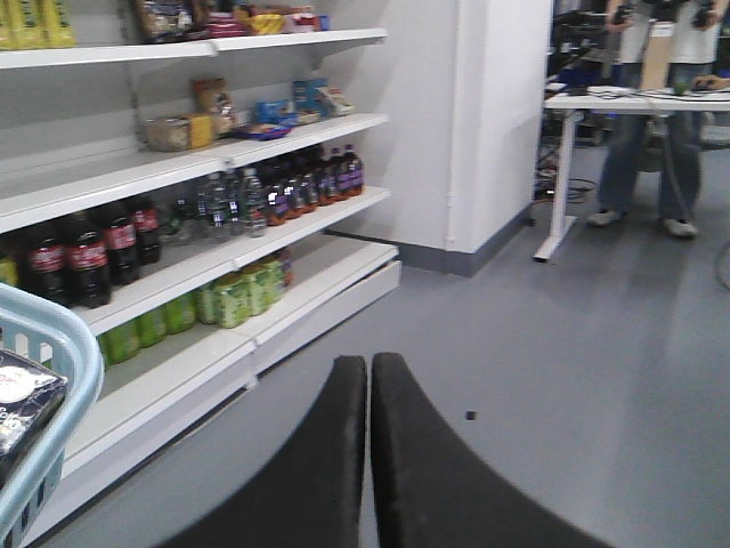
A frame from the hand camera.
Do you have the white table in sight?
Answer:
Yes.
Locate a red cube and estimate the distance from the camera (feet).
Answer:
Not visible.
